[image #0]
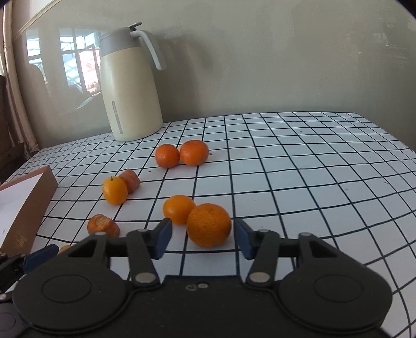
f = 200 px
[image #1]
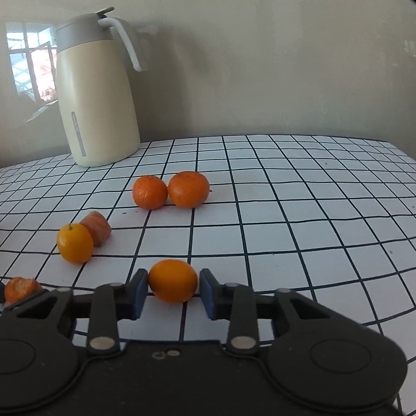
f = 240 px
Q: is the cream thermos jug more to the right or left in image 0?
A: left
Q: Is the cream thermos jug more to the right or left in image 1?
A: left
